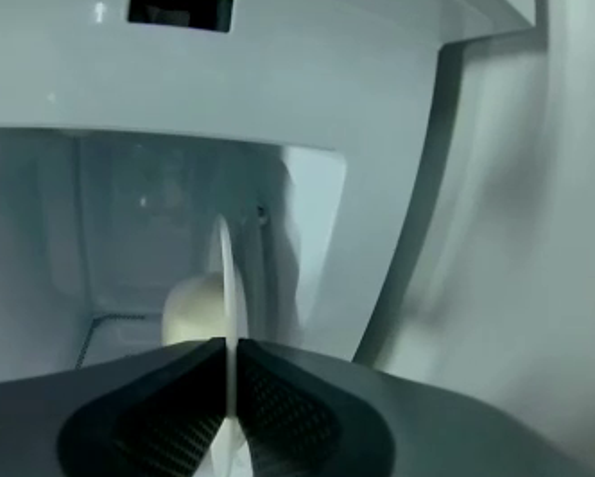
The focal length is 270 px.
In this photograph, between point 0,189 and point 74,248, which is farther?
point 74,248

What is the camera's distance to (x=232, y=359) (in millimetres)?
100

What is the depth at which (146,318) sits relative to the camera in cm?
35.5

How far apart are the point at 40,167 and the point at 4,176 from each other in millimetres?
64

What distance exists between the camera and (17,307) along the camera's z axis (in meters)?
0.169

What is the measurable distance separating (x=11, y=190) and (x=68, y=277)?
15.3 cm

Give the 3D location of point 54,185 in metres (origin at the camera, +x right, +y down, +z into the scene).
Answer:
(-0.271, -0.055, 0.225)

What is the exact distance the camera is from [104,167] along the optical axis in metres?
0.266

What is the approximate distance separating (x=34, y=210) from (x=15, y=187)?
0.147 feet

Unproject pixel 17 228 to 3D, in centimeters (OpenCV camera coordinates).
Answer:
(-25.6, -0.2, 17.0)

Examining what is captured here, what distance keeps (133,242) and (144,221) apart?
0.036 m

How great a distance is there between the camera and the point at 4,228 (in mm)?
150

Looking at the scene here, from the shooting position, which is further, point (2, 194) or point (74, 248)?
point (74, 248)

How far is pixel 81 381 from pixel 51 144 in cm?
29.2

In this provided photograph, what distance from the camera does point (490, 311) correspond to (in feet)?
0.427

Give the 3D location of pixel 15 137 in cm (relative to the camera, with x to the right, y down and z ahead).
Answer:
(-24.7, -8.6, 14.9)

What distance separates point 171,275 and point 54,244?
0.162 metres

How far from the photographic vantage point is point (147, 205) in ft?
1.006

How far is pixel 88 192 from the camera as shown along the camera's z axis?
268 millimetres

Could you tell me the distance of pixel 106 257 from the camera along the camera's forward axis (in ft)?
1.019
